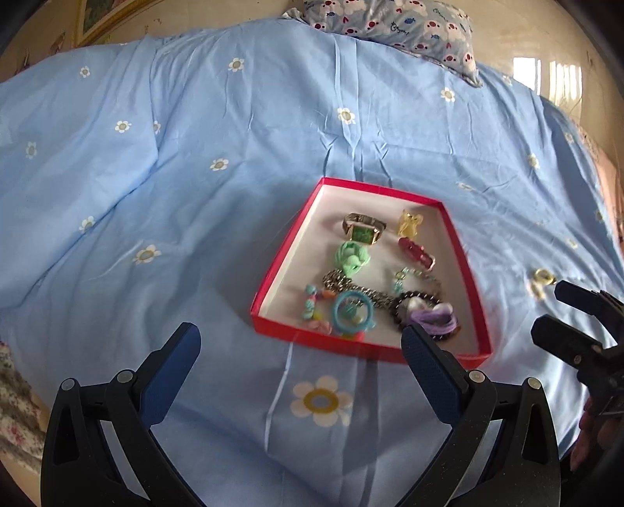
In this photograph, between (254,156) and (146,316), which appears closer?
(146,316)

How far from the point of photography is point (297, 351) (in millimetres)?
189

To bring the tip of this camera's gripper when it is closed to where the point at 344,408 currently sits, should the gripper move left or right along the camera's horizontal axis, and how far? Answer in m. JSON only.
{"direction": "right", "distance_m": 0.031}

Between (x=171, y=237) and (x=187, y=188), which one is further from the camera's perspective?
(x=187, y=188)

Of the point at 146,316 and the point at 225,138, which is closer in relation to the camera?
the point at 146,316

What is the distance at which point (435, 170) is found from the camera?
18.75 inches

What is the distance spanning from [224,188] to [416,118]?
49.7 cm

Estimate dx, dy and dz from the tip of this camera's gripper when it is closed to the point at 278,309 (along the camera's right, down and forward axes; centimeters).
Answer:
(-2.0, 1.3, 8.5)

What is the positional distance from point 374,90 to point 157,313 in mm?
643

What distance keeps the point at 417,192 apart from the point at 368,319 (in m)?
0.314

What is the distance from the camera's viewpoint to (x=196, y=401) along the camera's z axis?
0.157m

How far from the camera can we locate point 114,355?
0.188 metres

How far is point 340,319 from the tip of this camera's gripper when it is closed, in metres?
0.082

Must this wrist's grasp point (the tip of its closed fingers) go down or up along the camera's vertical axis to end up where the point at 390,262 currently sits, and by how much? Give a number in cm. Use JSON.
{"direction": "up", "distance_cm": 2.8}

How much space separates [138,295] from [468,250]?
17.82 inches

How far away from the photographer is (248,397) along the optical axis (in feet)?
0.515

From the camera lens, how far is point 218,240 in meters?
0.328

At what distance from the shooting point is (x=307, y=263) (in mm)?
264

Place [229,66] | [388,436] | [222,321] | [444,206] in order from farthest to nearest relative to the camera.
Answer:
1. [229,66]
2. [444,206]
3. [222,321]
4. [388,436]

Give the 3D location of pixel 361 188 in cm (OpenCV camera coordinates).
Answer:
(10.0, -11.2, 37.7)

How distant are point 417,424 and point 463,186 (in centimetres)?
50.1

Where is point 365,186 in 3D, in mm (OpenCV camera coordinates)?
(106, -115, 374)

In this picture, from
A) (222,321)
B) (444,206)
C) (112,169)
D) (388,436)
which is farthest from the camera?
(112,169)

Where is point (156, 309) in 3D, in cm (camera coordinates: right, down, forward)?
(-16.8, 6.1, 23.7)

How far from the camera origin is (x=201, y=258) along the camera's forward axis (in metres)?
0.304

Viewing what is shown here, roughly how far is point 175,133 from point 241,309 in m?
0.604

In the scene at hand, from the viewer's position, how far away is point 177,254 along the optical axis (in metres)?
0.311
